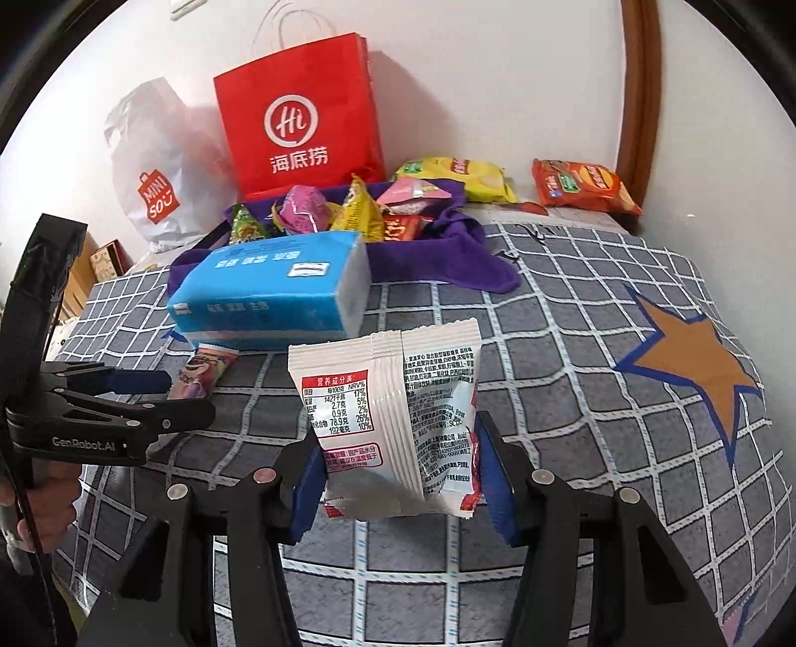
If objects in the photo were listed from top to bottom, which of the white snack packet located at <393, 398> or the tissue pack would come later?
the white snack packet
If this photo were printed on clear film and viewed from the front, would the white snack packet located at <393, 398> be on the right or left of the pink packet located at <204, 374>?
right
Which side border of the image, right or left, has less space between it and the pink packet located at <204, 374>?
left
If a robot cleared objects in order of distance from the camera, nearest first, would the white snack packet located at <393, 398> be cleared before the pink packet located at <204, 374>?
yes
